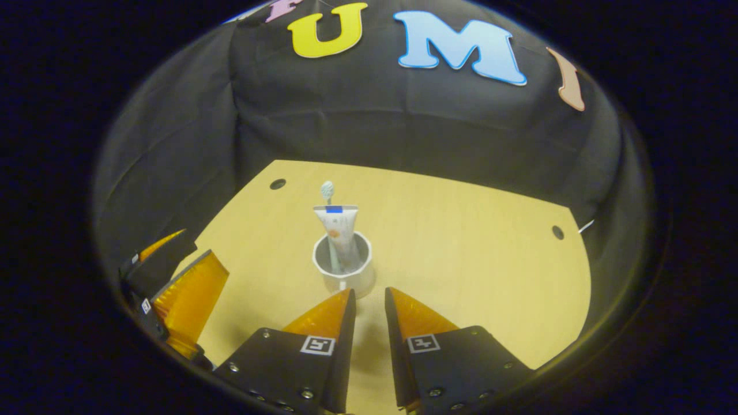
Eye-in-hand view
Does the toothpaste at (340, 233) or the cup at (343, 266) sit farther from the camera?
cup
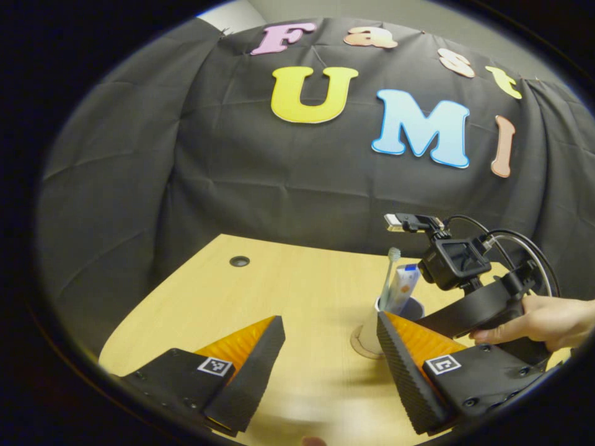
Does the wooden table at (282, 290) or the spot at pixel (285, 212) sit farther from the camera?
spot at pixel (285, 212)
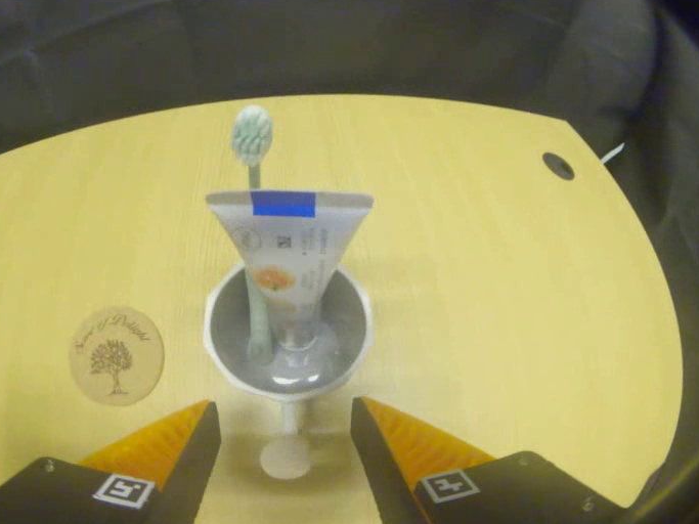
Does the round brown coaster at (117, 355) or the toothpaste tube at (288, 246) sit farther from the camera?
round brown coaster
